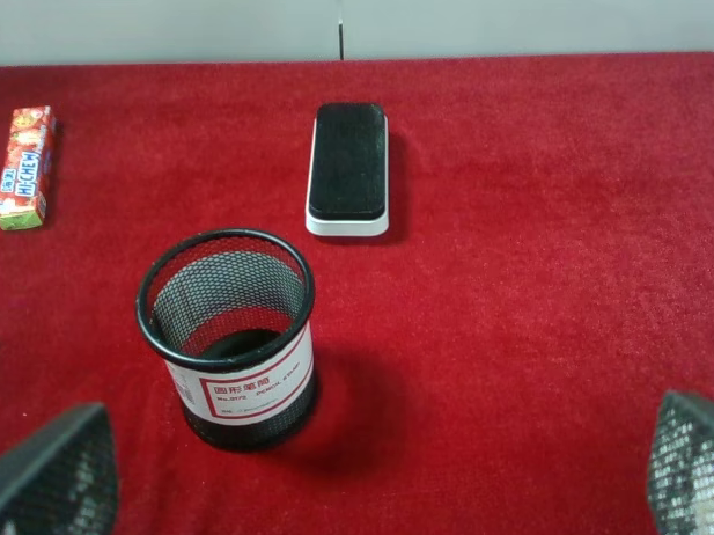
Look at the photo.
point column 240, row 248 depth (from camera)	15.4 inches.
depth order the cup near column 228, row 338 vs point column 606, row 202 - farther	Point column 606, row 202.
camera-to-point column 671, row 8 distance	24.9 inches.
point column 634, row 330 distance from viewpoint	17.9 inches.
deeper of point column 80, row 271 and point column 46, row 512	Point column 80, row 271.
distance camera to point column 243, row 110	23.9 inches.
